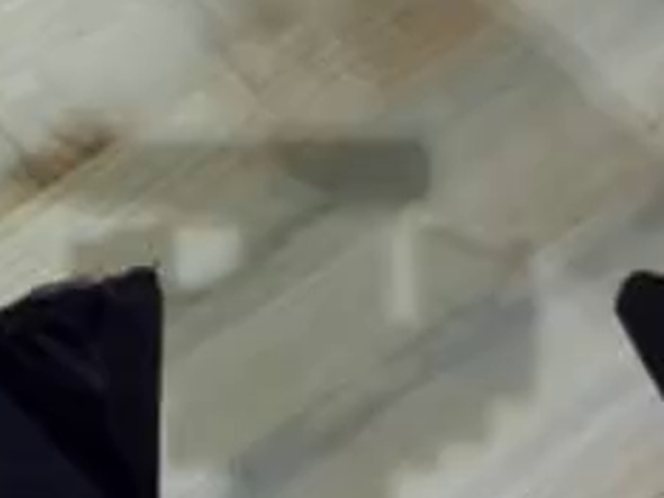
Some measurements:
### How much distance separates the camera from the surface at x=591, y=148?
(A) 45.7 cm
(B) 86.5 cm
(A) 45.7 cm

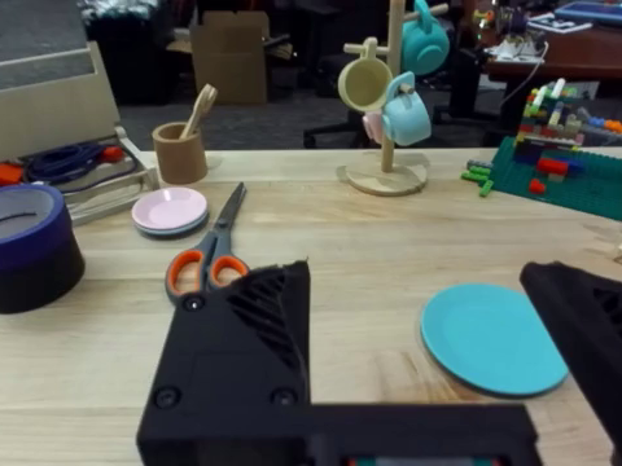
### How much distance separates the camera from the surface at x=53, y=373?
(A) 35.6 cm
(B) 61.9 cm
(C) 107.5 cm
(A) 35.6 cm

